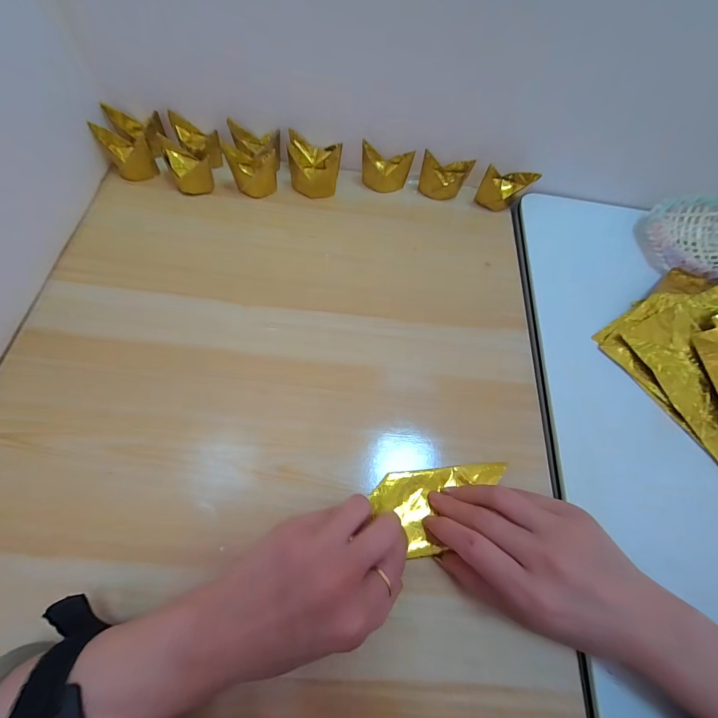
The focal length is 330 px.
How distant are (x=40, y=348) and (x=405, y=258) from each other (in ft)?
1.159

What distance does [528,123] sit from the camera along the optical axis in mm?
747

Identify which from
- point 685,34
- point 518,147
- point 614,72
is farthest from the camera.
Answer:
point 518,147

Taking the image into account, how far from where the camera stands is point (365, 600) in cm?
17.4

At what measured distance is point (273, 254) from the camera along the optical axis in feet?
1.166

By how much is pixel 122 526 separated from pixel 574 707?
1.043 feet

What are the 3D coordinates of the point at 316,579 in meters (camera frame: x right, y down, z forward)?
(-0.022, 0.114, 0.168)

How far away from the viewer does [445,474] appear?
0.257 meters

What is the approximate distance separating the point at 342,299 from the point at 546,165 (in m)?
0.676

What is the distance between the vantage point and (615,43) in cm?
56.5

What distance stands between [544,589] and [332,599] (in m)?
0.111

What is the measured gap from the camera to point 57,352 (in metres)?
0.283

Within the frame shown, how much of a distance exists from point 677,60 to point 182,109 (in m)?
0.734

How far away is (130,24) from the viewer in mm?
341

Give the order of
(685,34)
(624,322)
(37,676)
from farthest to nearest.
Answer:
1. (685,34)
2. (624,322)
3. (37,676)

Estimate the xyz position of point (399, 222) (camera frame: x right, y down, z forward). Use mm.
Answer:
(46, -156, 373)

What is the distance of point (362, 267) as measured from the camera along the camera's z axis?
0.372m

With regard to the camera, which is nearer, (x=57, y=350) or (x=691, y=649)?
(x=691, y=649)

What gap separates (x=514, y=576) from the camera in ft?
0.589

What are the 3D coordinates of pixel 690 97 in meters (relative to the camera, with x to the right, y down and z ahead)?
(0.508, -0.400, 0.500)

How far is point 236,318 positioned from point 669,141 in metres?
0.738

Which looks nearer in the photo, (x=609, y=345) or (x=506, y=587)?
(x=506, y=587)

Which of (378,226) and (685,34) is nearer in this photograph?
(378,226)
